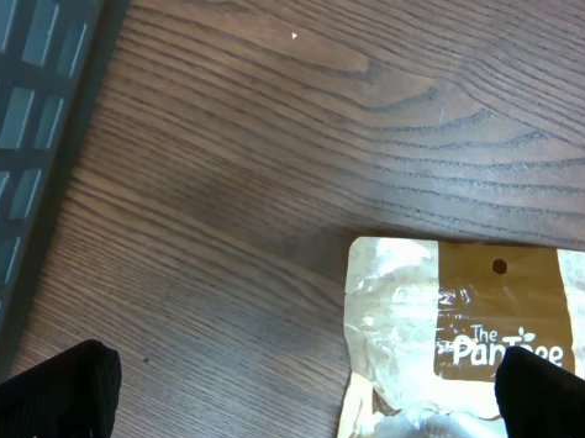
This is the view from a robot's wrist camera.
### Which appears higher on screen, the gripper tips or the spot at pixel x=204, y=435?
The gripper tips are higher in the shot.

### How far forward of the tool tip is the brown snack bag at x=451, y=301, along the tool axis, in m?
0.082 meters along the approach axis.

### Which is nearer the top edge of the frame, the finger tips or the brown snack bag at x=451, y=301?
The brown snack bag at x=451, y=301 is nearer the top of the frame than the finger tips.

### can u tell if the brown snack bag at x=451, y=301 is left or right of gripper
My answer: right.

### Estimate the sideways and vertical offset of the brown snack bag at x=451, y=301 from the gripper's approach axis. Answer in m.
It's 0.071 meters to the right and 0.044 meters down in the gripper's frame.

